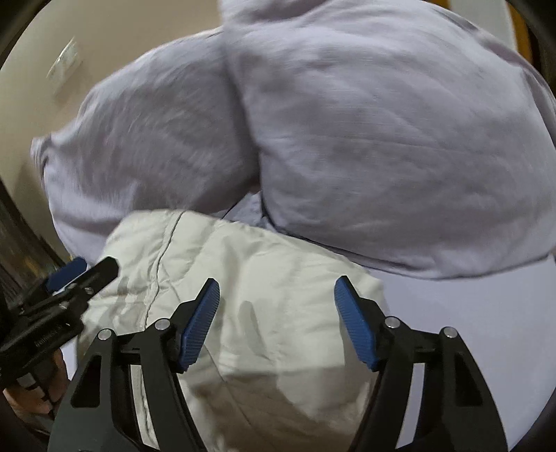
The z-distance from the camera to the spot at x=396, y=146 is 6.0 inches.
The z-distance from the camera to the spot at x=119, y=205 is 11.0 inches.
The z-distance from the camera to the spot at x=430, y=225 is 7.4 inches.
The z-distance from the camera to the spot at x=415, y=316 is 6.5 inches.
The z-distance from the camera to the spot at x=210, y=200 is 11.2 inches.
The z-distance from the camera to the spot at x=434, y=185 is 6.1 inches.
The distance from the camera to the spot at x=297, y=129 is 7.4 inches.
A string stretched from the spot at x=434, y=185 to the spot at x=396, y=146 would measure 2.1 inches.
